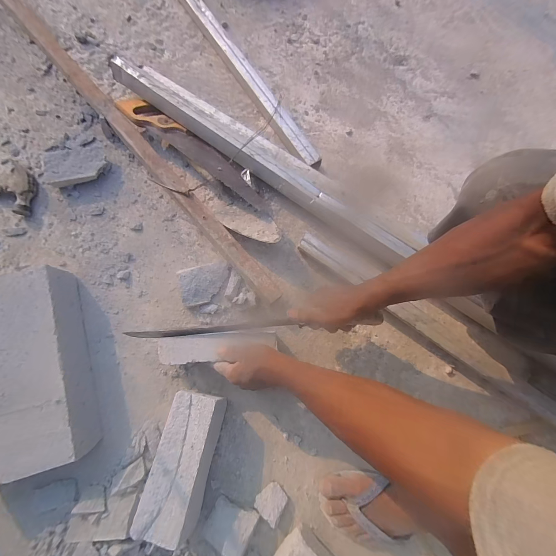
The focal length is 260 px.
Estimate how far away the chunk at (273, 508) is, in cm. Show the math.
Edge pixels: (256, 495), (279, 520)
True size: about 5.9 cm
Apparent size = sqrt((279 - 256)^2 + (520 - 495)^2) = 34 px
Distance = focal length * true size / apparent size = 260 * 5.9 / 34 = 45.1 cm
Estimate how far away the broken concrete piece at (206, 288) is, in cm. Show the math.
Edge pixels: (178, 283), (230, 271)
True size: about 10.7 cm
Apparent size = sqrt((230 - 178)^2 + (283 - 271)^2) = 53 px
Distance = focal length * true size / apparent size = 260 * 10.7 / 53 = 52.5 cm
